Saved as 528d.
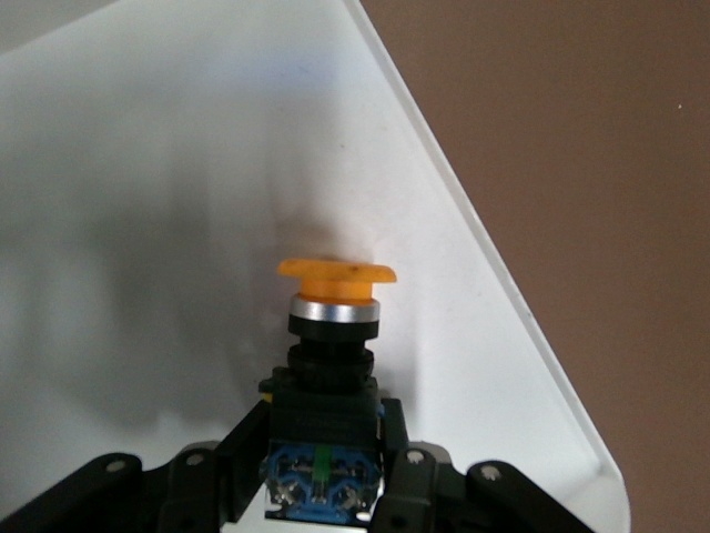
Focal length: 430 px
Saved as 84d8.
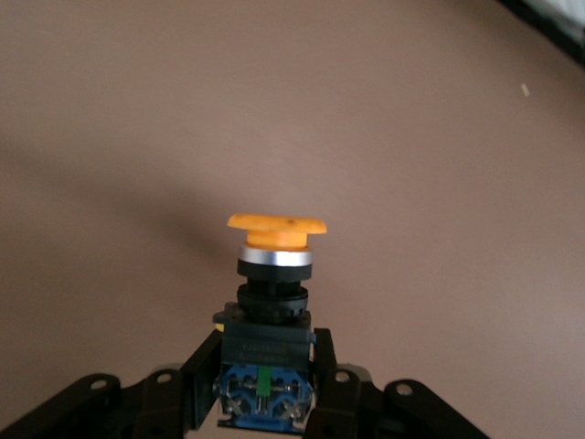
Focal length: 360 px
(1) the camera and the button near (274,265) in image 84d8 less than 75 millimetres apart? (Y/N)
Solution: N
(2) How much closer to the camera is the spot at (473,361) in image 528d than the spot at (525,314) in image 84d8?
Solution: 240 millimetres
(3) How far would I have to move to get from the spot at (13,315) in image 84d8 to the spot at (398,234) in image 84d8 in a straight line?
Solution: about 394 millimetres
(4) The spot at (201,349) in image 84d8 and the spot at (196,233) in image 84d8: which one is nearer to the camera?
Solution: the spot at (201,349) in image 84d8
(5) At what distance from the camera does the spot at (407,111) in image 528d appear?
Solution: about 274 millimetres
